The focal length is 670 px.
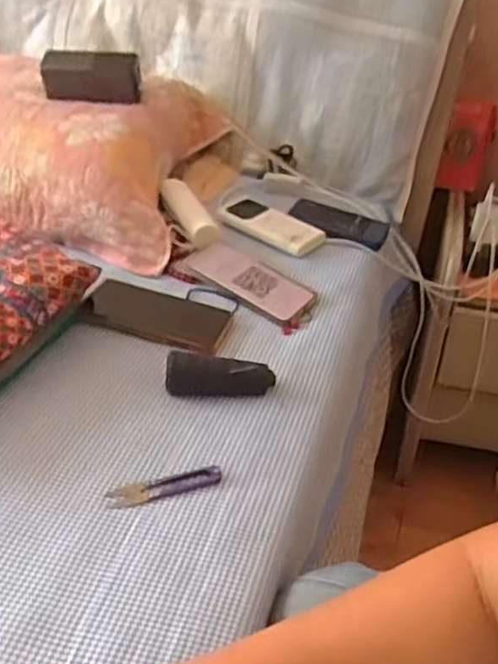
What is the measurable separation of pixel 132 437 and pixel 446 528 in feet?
2.880

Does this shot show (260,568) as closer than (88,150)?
Yes

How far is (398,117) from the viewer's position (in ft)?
3.580

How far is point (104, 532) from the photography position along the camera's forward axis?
0.549 metres

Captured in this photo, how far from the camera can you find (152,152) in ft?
3.158

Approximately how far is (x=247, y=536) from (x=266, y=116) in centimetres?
76.9

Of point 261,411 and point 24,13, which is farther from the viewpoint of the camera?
point 24,13

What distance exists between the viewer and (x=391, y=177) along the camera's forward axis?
1159 millimetres

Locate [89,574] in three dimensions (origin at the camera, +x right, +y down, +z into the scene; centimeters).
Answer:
(-13.2, 20.1, 53.1)

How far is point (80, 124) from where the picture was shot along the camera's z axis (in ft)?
3.085

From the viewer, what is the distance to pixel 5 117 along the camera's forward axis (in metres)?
0.962

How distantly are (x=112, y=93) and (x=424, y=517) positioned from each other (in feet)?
3.032

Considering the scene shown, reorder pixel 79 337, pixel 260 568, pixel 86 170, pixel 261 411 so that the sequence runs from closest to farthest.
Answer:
1. pixel 260 568
2. pixel 261 411
3. pixel 79 337
4. pixel 86 170

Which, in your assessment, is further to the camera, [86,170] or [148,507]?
[86,170]

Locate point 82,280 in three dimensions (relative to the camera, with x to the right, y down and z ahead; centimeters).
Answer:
(-17.4, -4.8, 73.3)

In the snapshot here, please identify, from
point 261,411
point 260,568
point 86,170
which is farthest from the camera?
point 86,170

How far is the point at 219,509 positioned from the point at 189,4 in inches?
33.47

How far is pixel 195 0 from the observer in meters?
1.125

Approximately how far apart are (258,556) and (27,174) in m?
0.587

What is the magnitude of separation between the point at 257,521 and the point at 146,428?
0.489 feet

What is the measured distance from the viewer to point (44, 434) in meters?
0.621

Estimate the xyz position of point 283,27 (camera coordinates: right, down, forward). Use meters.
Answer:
(0.055, -0.442, 1.096)

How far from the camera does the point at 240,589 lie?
0.542 m
